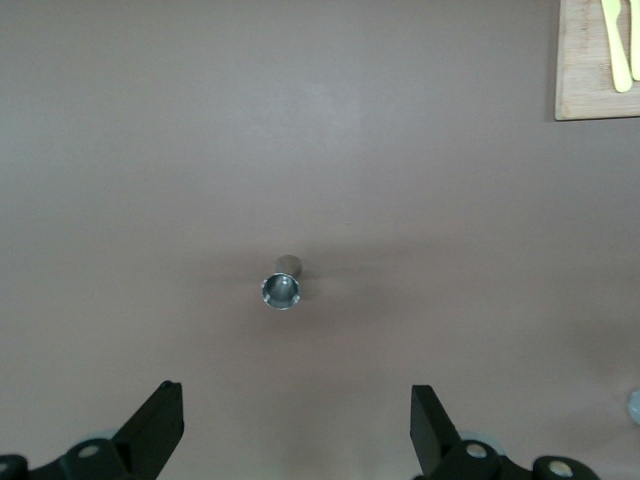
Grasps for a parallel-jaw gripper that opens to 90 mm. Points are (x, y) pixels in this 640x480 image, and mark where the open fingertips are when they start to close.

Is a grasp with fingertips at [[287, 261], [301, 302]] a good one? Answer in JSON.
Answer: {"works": true}

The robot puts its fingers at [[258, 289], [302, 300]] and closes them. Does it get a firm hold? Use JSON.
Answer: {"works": true}

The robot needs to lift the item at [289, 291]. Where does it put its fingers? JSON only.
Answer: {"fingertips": [[257, 278], [307, 292]]}

